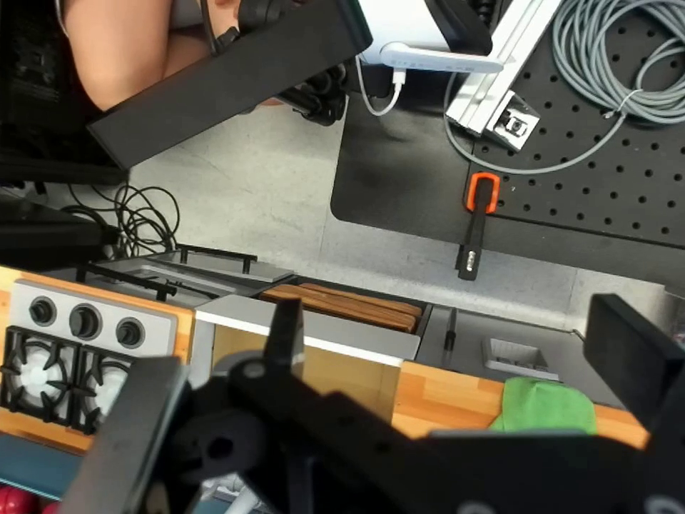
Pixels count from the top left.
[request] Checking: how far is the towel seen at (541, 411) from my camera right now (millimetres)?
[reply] 693 mm, roughly.
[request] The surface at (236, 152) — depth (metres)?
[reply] Its depth is about 1.441 m.
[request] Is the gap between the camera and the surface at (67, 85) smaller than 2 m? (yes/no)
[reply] Yes
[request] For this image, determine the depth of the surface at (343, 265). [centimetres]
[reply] About 138.5 cm.
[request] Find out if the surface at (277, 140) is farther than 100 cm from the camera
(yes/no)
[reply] Yes
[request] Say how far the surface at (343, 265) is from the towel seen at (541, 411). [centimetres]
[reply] About 76.4 cm apart.
